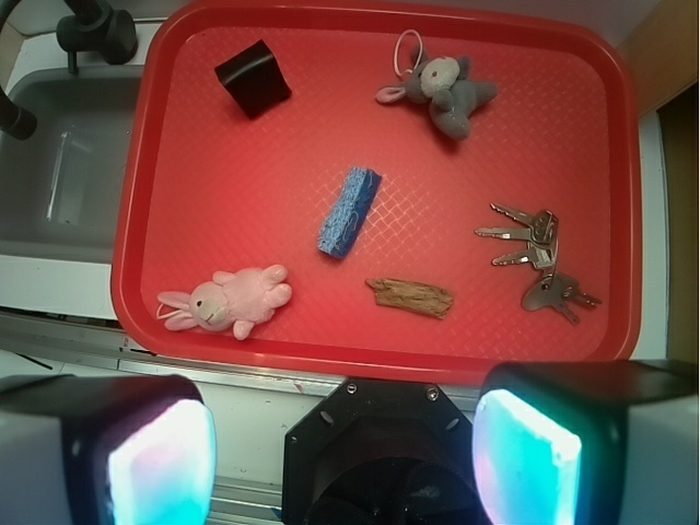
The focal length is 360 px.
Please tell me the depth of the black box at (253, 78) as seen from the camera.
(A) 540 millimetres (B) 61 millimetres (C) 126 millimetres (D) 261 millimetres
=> (D) 261 millimetres
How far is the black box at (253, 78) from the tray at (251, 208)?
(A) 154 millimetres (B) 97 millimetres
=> (B) 97 millimetres
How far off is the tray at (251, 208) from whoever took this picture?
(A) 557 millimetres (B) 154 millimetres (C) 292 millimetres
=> (C) 292 millimetres
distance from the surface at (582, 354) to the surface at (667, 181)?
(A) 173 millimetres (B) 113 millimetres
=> (A) 173 millimetres
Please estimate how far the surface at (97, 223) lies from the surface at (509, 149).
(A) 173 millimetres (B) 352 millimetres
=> (B) 352 millimetres
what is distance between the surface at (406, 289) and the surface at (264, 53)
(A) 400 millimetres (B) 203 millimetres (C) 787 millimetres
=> (B) 203 millimetres
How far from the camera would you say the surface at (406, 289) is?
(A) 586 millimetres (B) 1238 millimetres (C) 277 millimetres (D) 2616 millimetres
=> (C) 277 millimetres
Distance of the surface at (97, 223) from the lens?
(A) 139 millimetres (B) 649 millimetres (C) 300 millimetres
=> (C) 300 millimetres
